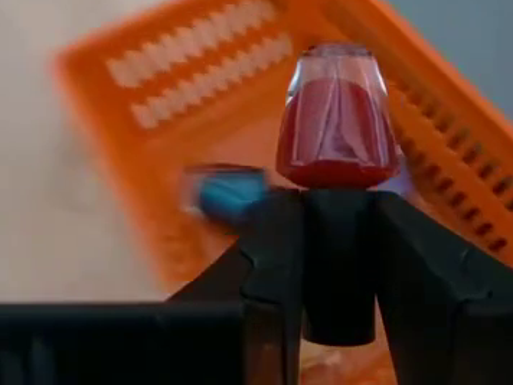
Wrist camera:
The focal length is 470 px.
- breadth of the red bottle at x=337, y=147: 2 cm
